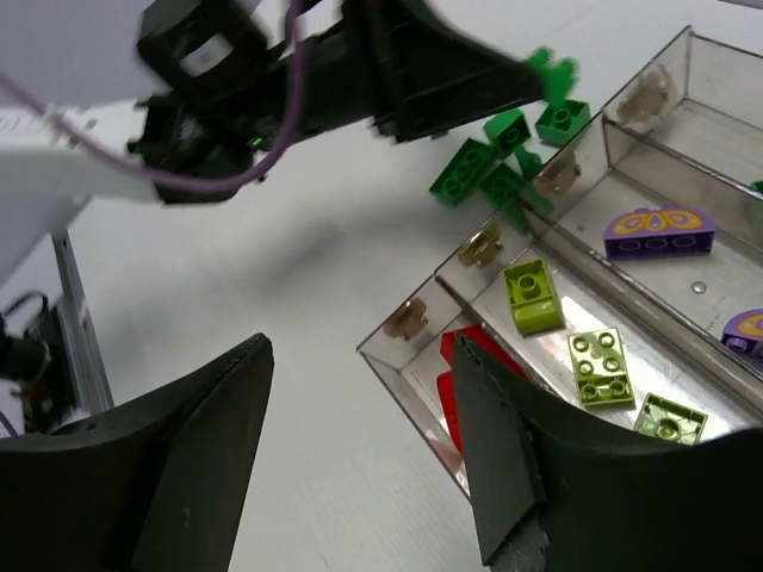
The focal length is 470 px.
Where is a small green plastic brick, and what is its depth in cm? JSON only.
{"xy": [537, 310], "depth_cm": 33.3}
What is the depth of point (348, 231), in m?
0.482
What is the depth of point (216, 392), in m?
0.099
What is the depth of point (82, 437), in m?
0.067
